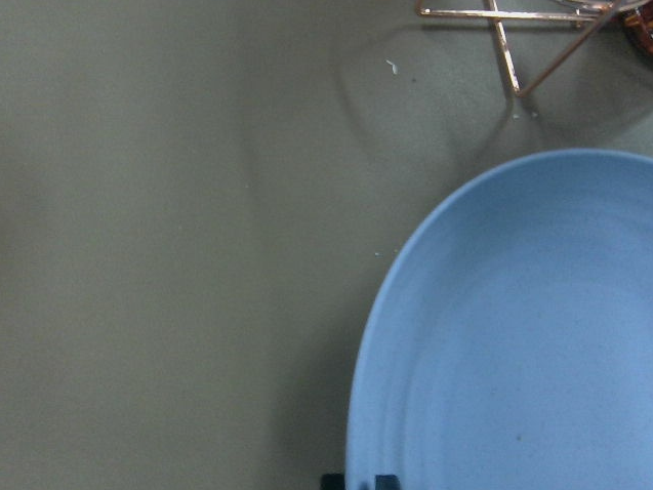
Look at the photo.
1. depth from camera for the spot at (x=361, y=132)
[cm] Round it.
around 20 cm
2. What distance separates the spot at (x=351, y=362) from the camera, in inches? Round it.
around 7 in
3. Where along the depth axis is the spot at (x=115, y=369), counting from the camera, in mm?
around 165 mm
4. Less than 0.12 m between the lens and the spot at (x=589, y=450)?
no
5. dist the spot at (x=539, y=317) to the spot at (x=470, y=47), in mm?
around 129 mm
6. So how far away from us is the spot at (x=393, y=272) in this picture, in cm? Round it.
around 16 cm
